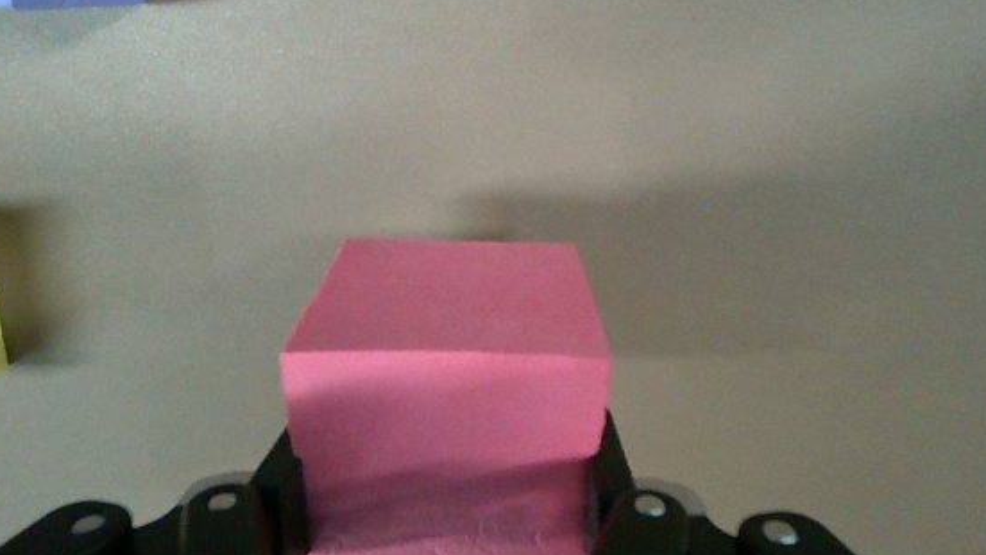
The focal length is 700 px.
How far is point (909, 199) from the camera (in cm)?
21.9
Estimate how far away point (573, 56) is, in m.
0.21
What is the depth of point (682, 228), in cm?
22.6
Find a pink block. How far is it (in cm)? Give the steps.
Pixel: (446, 366)
Endpoints: (290, 428), (602, 428)
Span in the image = 602 - 290 = 312 px
Real span ≈ 5.8 cm
Distance from the camera = focal length * real span / span in the image = 700 * 5.8 / 312 = 13.0 cm
